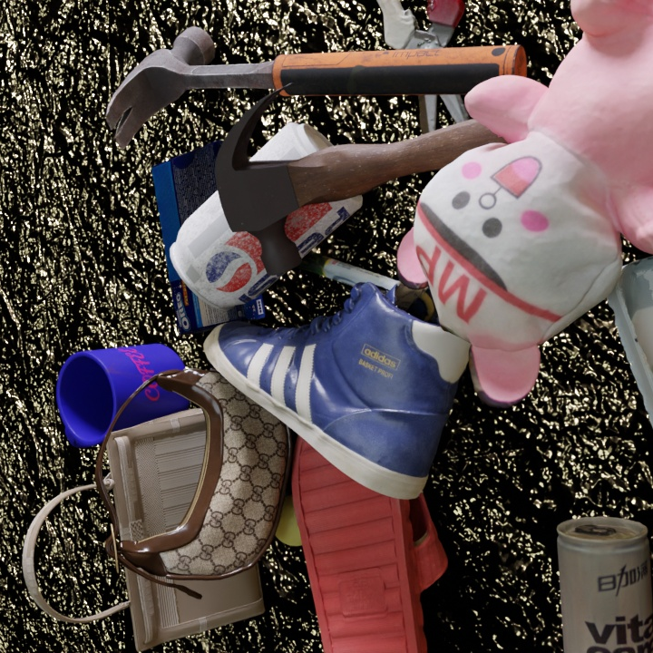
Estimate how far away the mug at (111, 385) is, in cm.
74.0
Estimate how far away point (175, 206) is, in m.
0.686
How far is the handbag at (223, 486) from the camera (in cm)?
62.5
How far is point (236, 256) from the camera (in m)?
0.573
